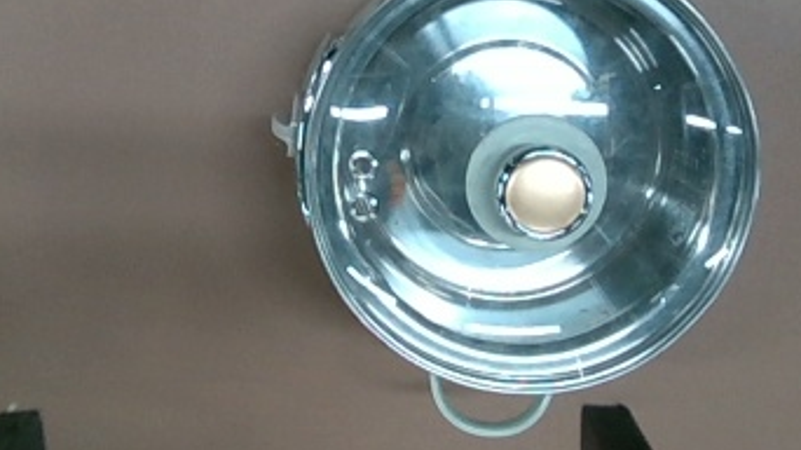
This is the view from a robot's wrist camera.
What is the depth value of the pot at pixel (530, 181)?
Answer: 42.7 centimeters
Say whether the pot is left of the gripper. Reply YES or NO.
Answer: NO
